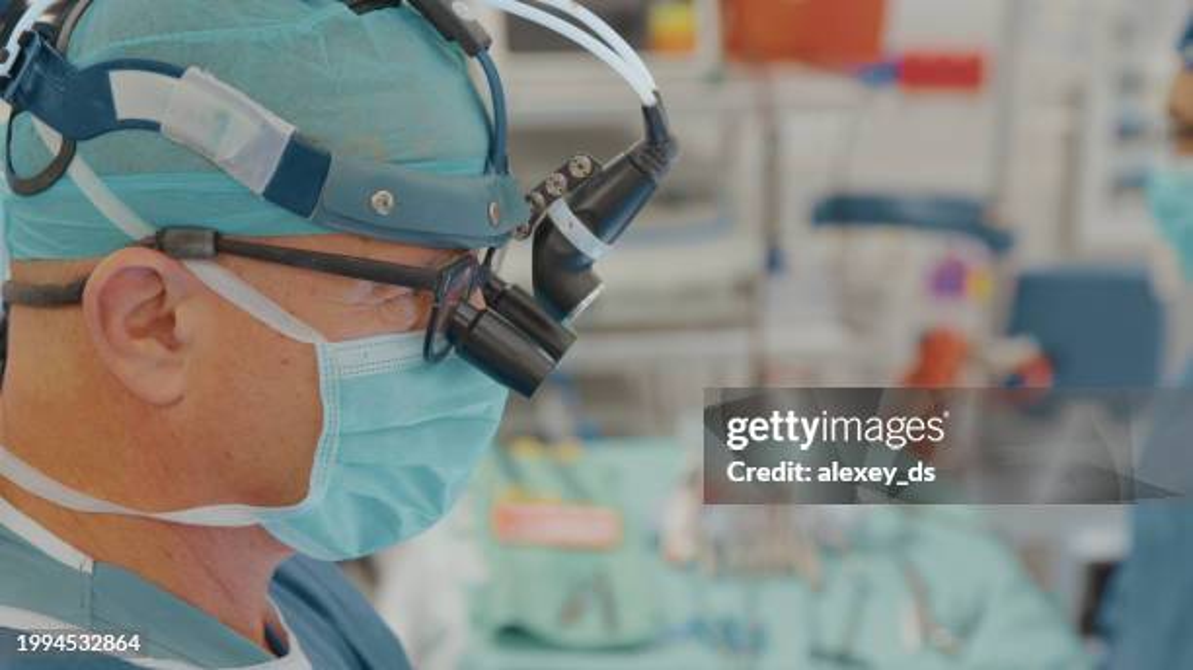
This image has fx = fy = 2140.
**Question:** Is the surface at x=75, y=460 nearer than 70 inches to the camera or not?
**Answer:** yes

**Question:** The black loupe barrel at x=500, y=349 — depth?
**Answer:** approximately 35.0 inches

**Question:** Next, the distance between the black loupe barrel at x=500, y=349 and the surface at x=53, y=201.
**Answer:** approximately 7.5 inches

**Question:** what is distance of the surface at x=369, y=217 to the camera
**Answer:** approximately 33.4 inches

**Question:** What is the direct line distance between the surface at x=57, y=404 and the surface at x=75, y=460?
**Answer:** approximately 1.0 inches

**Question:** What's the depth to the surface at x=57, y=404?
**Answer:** approximately 34.4 inches

